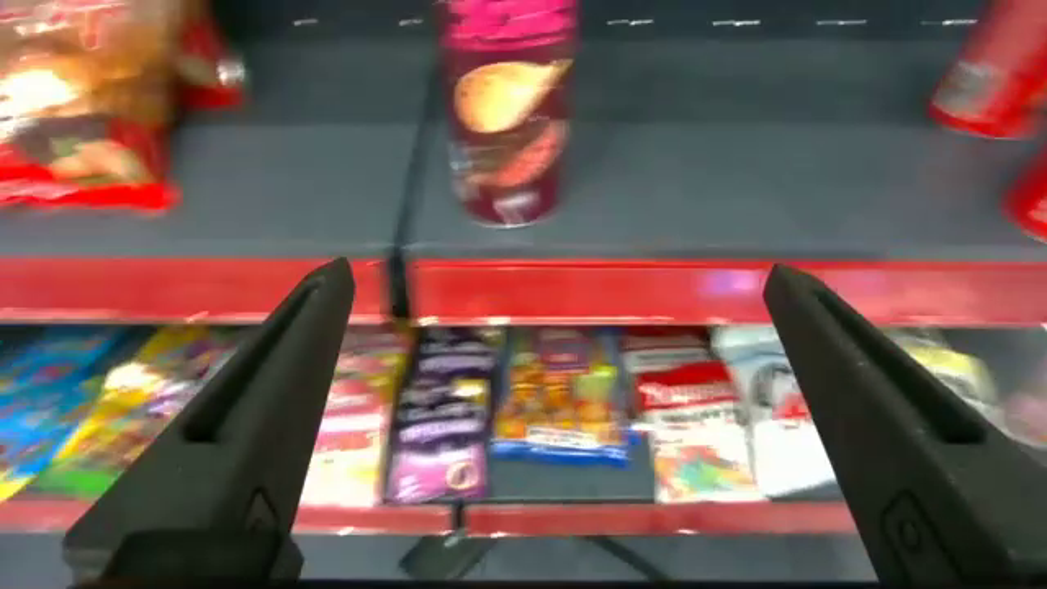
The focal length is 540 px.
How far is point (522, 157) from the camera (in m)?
0.286
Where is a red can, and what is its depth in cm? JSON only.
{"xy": [507, 35], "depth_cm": 23.9}
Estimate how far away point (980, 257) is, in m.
0.308
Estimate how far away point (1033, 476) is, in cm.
7.1
